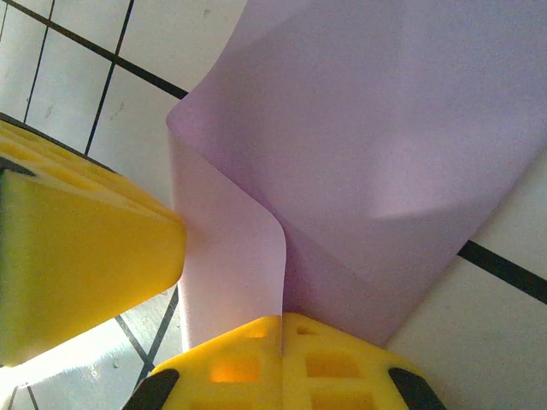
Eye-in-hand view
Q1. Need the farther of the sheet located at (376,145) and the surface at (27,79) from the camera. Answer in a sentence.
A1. For the sheet located at (376,145) versus the surface at (27,79), the deeper object is the surface at (27,79).

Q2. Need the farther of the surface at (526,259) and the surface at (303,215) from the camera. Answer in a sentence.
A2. For the surface at (526,259) versus the surface at (303,215), the deeper object is the surface at (303,215).

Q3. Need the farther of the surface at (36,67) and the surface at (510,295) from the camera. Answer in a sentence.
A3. For the surface at (36,67) versus the surface at (510,295), the deeper object is the surface at (36,67).

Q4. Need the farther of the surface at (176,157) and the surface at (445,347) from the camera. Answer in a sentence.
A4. For the surface at (176,157) versus the surface at (445,347), the deeper object is the surface at (176,157).

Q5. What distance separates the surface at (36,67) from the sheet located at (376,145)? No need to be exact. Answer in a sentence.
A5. Going straight from the surface at (36,67) to the sheet located at (376,145) covers 25 cm.

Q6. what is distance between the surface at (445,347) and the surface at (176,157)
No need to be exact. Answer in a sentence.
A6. The straight-line distance between the surface at (445,347) and the surface at (176,157) is 11 cm.

